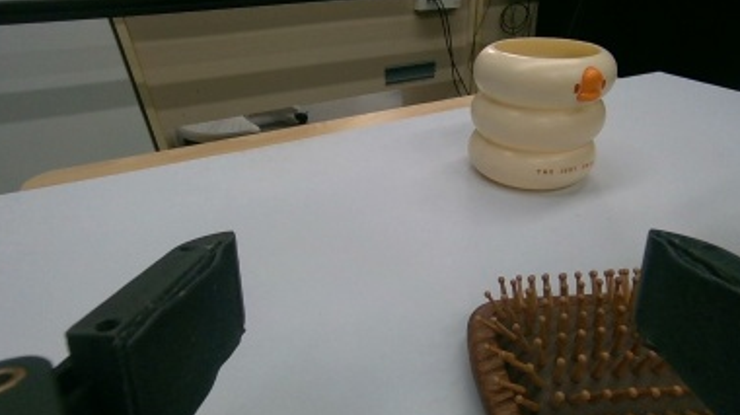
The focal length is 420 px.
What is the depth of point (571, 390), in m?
0.167
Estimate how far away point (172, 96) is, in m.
1.303
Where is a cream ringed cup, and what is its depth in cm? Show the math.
Position in the image: (542, 110)
Edge pixels: (472, 109), (604, 118)
Size in the image = √((604 − 472)² + (118 − 109)²) = 132 px
Physical size ≈ 9.6 cm
Depth = focal length × physical size ÷ size in the image = 420 × 9.6 ÷ 132 = 30.5 cm
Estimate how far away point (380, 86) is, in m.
1.587
